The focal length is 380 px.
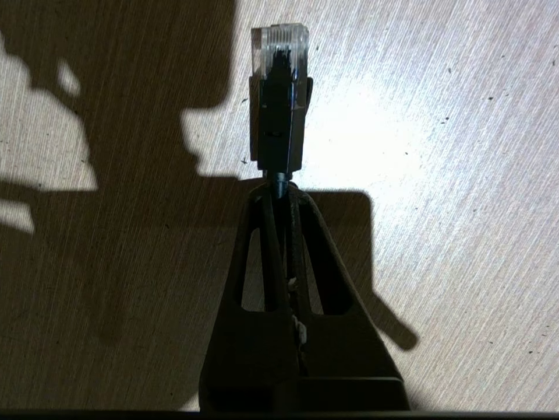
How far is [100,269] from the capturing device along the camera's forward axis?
0.132m

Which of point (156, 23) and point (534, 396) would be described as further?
point (534, 396)

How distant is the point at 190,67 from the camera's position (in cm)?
11.6

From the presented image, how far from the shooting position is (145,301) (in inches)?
5.41

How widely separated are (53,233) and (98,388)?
2.66 inches

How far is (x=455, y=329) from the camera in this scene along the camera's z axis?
14.7cm

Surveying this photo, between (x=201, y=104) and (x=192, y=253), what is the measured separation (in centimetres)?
5.1

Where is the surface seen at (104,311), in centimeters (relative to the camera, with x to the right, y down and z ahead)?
(-6.6, 3.8, 13.7)

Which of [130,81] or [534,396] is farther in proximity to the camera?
[534,396]

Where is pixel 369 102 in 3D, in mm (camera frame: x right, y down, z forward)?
(27, -33, 120)

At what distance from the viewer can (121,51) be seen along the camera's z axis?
113 mm

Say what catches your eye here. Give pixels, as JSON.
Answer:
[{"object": "bench", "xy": [483, 174]}, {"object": "ethernet cable", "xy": [279, 125]}]

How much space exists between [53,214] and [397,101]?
0.394 feet

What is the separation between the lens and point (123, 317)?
0.138 meters

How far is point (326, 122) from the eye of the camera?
121 mm

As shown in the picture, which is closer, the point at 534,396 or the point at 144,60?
the point at 144,60

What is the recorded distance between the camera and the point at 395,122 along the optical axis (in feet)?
0.403
